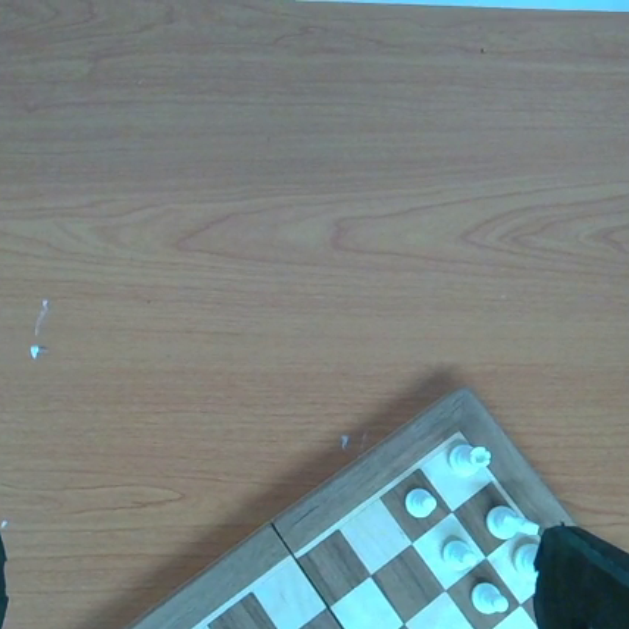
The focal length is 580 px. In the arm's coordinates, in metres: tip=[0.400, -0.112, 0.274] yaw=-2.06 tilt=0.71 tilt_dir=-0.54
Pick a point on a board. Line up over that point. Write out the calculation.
Board: at (338, 606)
Where the gripper would land: (254, 530)
Gap right in the picture ~ 0.046 m
Gap up in the picture ~ -0.040 m
Picture right, in the arm's axes = (cos(yaw), sin(yaw)) = (cos(-2.06), sin(-2.06)) = (-0.470, -0.883)
Picture up, in the arm's axes = (-sin(yaw), cos(yaw)) = (0.883, -0.470)
Move = gap right * picture right + gap up * picture up = 0.046 * (-0.470, -0.883) + (-0.040) * (0.883, -0.470) = (-0.057, -0.022) m
Goal = tip + move = (0.400, -0.112) + (-0.057, -0.022) = (0.343, -0.134) m
Distance to move = sqrt((-0.057)**2 + (-0.022)**2) = 0.061 m
Already lined up (within 0.02 m)? 0.061 >= 0.02, so no
